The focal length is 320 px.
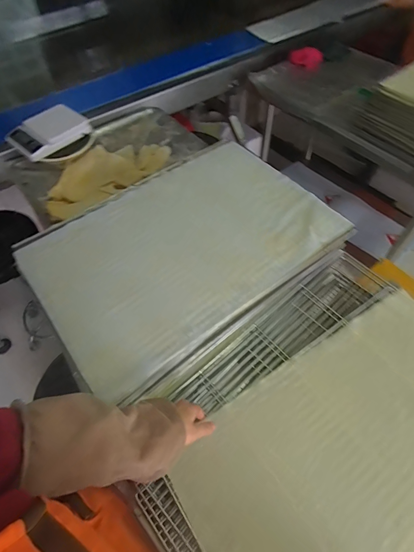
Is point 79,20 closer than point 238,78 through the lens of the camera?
No

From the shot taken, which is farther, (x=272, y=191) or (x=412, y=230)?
(x=412, y=230)

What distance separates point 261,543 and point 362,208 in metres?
1.595

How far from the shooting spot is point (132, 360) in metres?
0.518

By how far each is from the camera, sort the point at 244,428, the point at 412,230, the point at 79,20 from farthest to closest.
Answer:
1. the point at 79,20
2. the point at 412,230
3. the point at 244,428

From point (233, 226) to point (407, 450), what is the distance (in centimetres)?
50.3

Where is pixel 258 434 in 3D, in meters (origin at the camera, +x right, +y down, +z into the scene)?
(0.089, 0.270, 0.547)

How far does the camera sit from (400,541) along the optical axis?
1.526 feet

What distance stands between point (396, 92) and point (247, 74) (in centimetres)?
64.9

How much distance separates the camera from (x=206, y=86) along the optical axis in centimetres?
133.2

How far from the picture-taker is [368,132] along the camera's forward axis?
3.684 feet

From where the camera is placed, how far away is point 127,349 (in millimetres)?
530

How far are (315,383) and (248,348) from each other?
13.9 cm

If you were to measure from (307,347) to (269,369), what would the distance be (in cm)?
8.8

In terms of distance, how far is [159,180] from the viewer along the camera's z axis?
2.533 feet

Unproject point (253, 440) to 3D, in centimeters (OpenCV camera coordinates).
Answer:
(7.8, 27.8, 54.3)

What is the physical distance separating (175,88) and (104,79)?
1.112 feet

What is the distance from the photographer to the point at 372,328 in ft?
2.093

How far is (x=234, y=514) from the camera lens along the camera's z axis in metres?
0.491

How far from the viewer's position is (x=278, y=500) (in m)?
0.496

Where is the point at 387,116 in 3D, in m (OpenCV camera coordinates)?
(0.580, -0.514, 1.031)

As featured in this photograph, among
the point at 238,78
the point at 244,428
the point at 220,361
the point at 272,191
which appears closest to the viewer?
the point at 244,428

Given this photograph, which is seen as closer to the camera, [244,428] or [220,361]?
[244,428]
